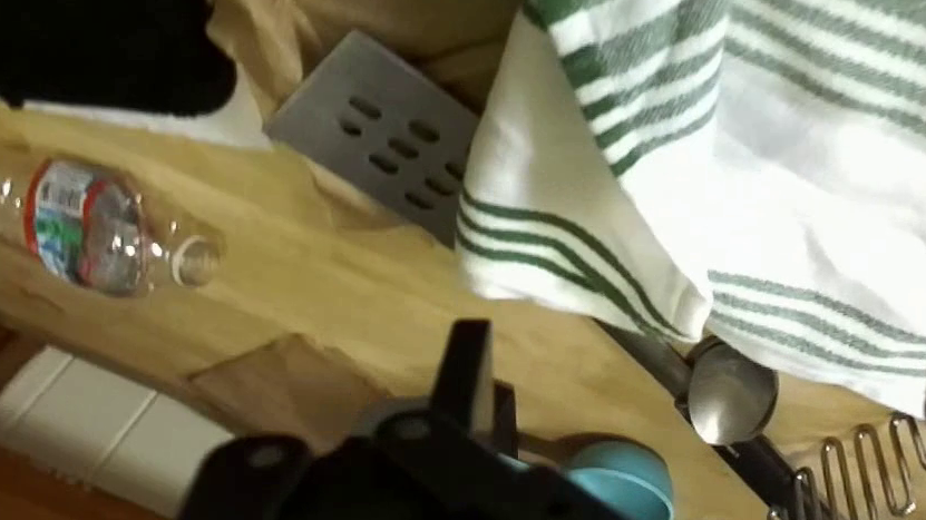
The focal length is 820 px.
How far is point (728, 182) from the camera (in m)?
0.319
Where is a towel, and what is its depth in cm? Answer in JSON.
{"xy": [871, 118], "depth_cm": 28.0}
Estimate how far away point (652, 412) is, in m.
0.462
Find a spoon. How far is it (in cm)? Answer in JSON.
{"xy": [732, 391], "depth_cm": 40.0}
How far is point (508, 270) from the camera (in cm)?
34.4
